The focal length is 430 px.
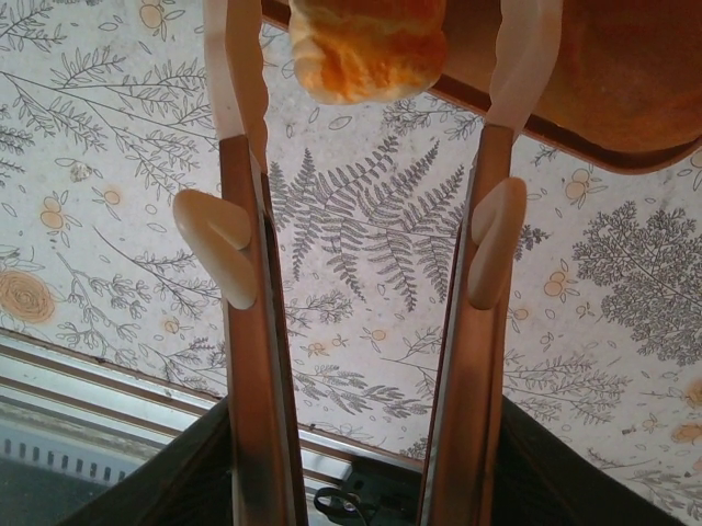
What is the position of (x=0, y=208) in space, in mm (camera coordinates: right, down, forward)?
(-204, -34, 244)

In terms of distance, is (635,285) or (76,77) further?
(635,285)

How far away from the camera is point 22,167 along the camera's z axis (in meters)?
0.232

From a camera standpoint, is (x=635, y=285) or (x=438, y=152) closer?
(x=438, y=152)

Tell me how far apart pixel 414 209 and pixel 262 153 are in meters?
0.150

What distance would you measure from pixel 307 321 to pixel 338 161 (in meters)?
0.103

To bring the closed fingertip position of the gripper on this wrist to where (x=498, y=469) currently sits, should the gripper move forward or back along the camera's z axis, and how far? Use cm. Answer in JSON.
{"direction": "back", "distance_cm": 2.1}

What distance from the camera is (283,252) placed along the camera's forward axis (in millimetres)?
248

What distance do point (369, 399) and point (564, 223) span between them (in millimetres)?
169

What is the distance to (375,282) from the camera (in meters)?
0.254

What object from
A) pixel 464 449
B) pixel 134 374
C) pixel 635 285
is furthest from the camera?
pixel 134 374

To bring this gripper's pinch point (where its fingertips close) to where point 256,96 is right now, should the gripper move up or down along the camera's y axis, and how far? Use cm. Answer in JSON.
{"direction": "up", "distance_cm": 7.1}

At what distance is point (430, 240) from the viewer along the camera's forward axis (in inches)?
9.47

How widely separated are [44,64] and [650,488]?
0.481m

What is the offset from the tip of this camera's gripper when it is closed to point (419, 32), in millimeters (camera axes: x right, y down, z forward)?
(18, -103, 32)

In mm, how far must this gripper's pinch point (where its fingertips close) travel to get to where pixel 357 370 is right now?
193

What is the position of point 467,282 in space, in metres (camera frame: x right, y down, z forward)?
(0.020, 0.003, 0.074)

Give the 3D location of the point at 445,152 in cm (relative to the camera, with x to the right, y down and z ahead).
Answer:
(4.8, -5.8, 21.8)

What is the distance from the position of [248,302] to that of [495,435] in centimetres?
4.8

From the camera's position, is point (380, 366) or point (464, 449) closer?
point (464, 449)

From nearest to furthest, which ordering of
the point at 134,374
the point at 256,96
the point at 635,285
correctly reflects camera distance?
the point at 256,96 < the point at 635,285 < the point at 134,374

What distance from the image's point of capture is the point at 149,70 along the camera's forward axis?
207 millimetres

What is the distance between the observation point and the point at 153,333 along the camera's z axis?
28.0cm

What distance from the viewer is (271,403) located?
7.3cm

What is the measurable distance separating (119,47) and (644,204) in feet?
0.911

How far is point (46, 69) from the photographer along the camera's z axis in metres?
0.209

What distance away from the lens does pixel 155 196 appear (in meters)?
0.236
